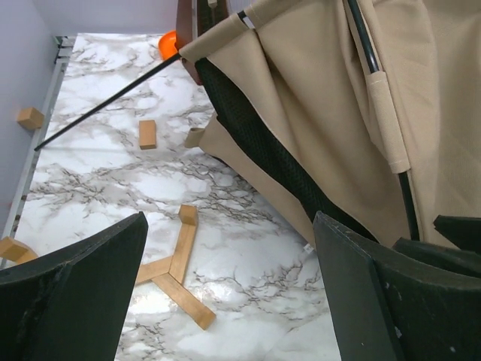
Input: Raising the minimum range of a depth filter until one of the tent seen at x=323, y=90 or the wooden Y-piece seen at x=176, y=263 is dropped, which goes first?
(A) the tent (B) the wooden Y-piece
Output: A
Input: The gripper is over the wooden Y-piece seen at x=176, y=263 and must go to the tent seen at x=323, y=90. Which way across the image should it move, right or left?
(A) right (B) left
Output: A
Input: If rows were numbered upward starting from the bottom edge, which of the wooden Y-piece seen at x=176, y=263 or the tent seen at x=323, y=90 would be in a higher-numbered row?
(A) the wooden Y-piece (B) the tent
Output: B
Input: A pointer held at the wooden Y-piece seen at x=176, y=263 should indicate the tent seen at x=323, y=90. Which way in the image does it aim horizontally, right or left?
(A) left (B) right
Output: B
